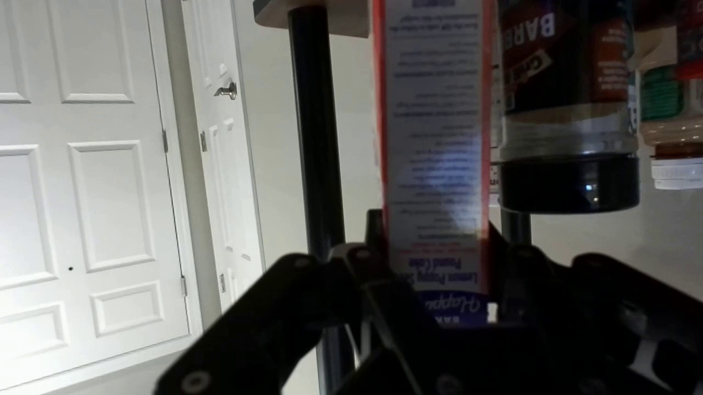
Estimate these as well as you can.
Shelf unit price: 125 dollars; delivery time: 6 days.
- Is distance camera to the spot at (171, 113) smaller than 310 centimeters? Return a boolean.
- True
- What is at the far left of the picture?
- It is a white panelled door.
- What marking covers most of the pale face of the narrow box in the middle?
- Lines of small upside-down printed text
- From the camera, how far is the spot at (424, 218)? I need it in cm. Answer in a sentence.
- The spot at (424, 218) sits about 13.9 centimeters away.
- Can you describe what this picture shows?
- A black gripper is at a narrow box of lemon poppy seed pound cake mix beside upside-down-looking jars on a shelf, with white doors in the background.
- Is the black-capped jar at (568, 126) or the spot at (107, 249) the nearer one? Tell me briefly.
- Should be the black-capped jar at (568, 126).
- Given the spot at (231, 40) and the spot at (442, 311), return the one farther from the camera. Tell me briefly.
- Farther: the spot at (231, 40)
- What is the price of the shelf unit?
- The shelf unit costs 125 dollars.
